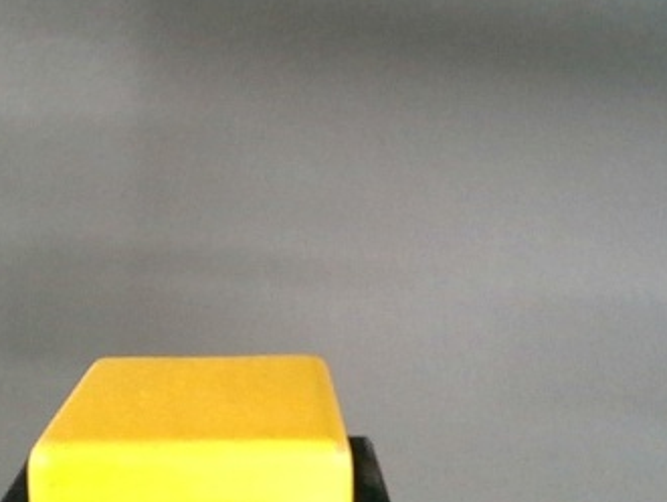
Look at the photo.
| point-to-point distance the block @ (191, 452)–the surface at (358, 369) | 276 mm. |
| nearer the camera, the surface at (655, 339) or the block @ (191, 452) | The block @ (191, 452). |
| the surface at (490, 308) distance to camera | 390 mm. |
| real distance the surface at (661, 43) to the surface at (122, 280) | 271 mm. |
